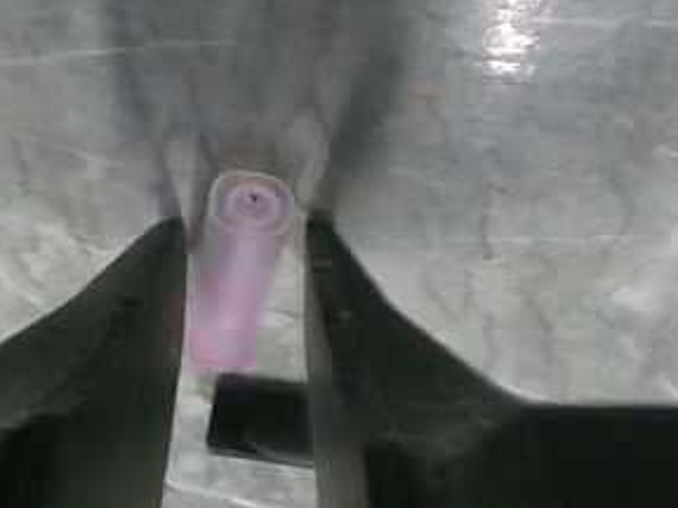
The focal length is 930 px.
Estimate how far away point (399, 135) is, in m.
0.131
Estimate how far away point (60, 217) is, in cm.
15.0
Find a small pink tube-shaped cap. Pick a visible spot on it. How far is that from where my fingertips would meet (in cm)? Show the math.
Where the fingertips would meet: at (240, 250), depth ≈ 14.9 cm
Small pink tube-shaped cap: at (248, 217), depth ≈ 14.3 cm
Ahead = object depth - fingertip depth = 14.3 - 14.9 = -0.6 cm
Right of the fingertips ≈ 0.1 cm
Down from the fingertips ≈ -0.6 cm
Straight-line distance = √(ahead² + right² + down²) = √((-0.6)² + 0.1² + (-0.6)²) = 0.9 cm
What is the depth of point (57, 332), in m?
0.099
